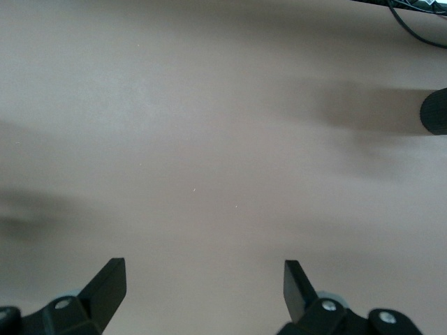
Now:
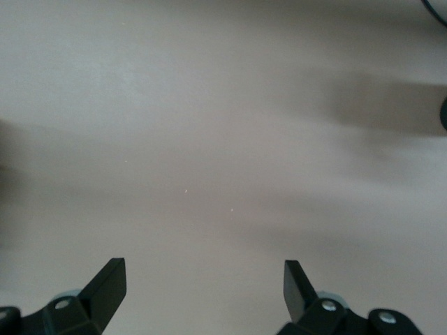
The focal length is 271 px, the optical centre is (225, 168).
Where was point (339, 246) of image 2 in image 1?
[336, 237]
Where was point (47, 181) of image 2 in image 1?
[70, 183]
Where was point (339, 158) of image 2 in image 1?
[332, 156]
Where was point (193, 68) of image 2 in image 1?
[199, 81]
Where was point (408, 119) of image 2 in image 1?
[391, 120]
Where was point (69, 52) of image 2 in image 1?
[91, 70]
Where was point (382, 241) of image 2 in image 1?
[375, 233]
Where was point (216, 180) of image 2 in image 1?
[222, 179]
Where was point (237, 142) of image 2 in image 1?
[240, 145]
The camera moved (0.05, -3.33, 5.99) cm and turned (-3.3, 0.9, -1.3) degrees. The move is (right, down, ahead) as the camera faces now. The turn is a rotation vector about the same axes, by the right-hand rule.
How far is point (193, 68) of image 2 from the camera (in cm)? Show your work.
In image 1: (199, 81)
Lens distortion: small
With the camera's turn undone = (199, 81) rotated by (3.3, -0.9, 1.3) degrees = (196, 63)
Shift in y = 63 - 68 = -5 px, too small to triangulate
Depth by eye: about 50.5 cm
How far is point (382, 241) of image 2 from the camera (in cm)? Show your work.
In image 1: (375, 233)
Lens distortion: small
With the camera's turn undone = (375, 233) rotated by (3.3, -0.9, 1.3) degrees = (366, 219)
Shift in y = 219 - 241 = -22 px
Pixels from centre = 219 - 168 = 51 px
Depth = (focal length * move down - pixels from centre * move ahead) / shift = (271 * (-3.33) - 51 * 5.99) / (-22) = (-902.43 - 305.49) / (-22) = -1207.92 / (-22) = 54.9 cm
